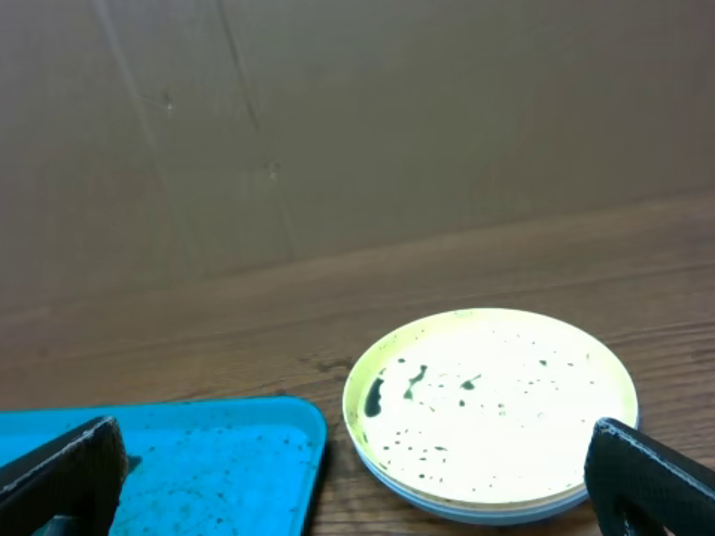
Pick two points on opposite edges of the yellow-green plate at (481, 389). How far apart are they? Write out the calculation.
Actual span ≈ 18.0 cm
Edges: (344, 410), (636, 410)
Apparent span = 636 - 344 = 292 px
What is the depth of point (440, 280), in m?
0.515
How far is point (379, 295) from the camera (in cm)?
52.0
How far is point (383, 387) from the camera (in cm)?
35.8
